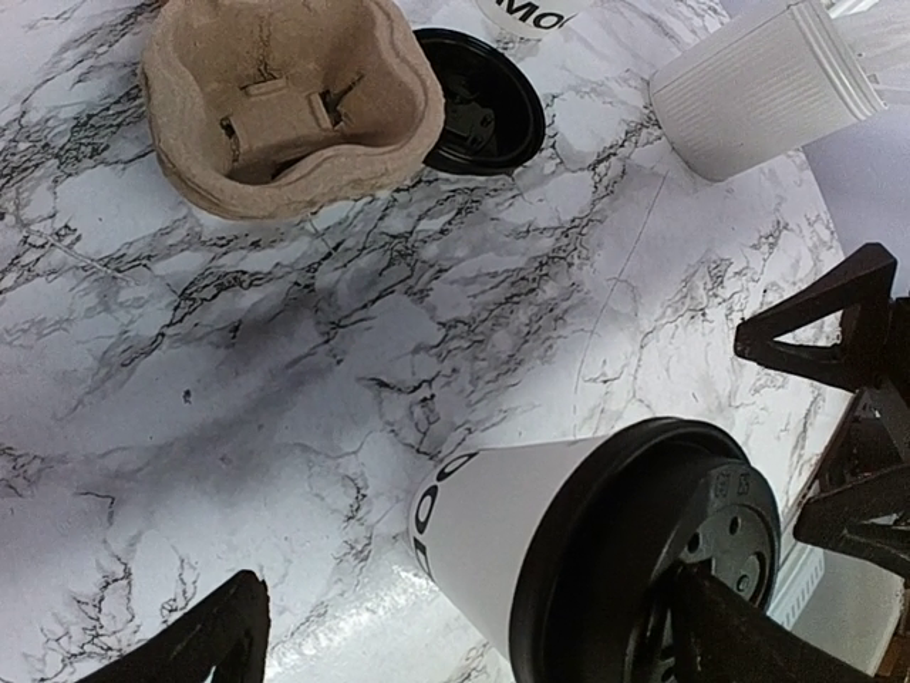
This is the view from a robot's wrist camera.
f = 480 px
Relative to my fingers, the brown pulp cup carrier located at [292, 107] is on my left.
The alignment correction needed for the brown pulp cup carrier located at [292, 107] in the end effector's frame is 0.075 m to the left and 0.107 m up.
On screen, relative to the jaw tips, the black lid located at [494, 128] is higher.
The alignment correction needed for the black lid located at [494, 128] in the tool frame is 0.015 m to the right and 0.096 m up.
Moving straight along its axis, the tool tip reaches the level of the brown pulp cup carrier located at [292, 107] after 0.143 m.
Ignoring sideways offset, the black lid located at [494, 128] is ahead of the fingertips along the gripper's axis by 0.202 m.
